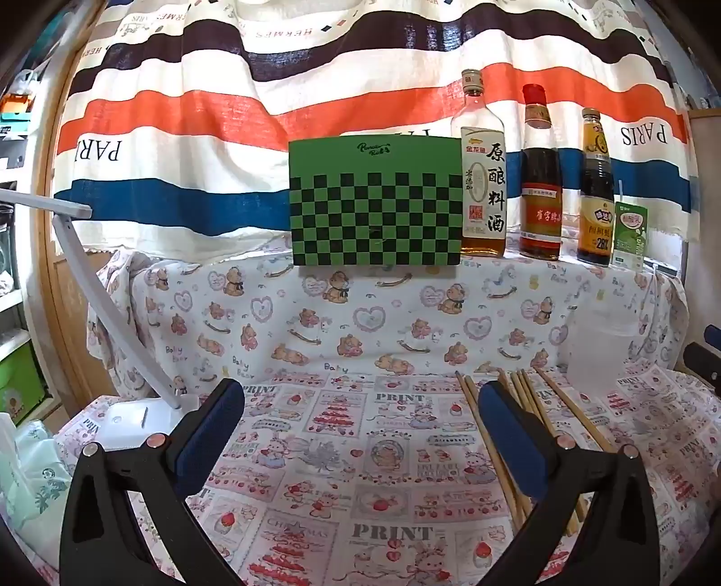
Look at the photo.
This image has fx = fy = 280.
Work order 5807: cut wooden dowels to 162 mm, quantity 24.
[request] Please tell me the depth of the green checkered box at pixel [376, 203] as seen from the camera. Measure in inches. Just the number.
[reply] 10.0
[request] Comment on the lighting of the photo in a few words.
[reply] Bright and fairly even
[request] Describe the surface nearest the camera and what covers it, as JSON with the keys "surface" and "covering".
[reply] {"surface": "flat tabletop-like surface", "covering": "pale cloth printed with pink and red pictures and lettering"}
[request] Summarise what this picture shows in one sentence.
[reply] Two dark gripper fingers reach over a printed cloth with several wooden sticks on it, while a green and black checkered box and three bottles stand on a raised ledge in front of a striped curtain.
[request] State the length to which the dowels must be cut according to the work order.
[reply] The dowels must be cut to 162 mm.
